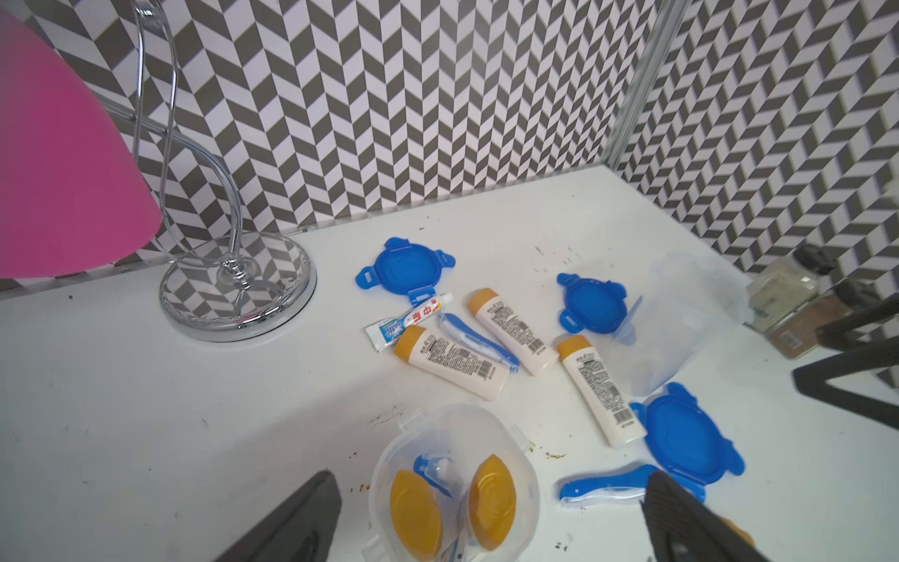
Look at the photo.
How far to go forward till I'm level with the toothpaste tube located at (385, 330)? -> 23.6 centimeters.
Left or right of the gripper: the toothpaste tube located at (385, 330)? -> Left.
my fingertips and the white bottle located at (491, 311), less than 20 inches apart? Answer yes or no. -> Yes.
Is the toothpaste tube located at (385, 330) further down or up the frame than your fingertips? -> Up.
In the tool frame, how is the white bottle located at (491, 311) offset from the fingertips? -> Right: 1.8 centimeters, then down: 9.0 centimeters, then forward: 26.6 centimeters.
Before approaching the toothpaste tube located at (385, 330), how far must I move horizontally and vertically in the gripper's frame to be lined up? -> Left: 10.2 centimeters, then down: 9.8 centimeters.
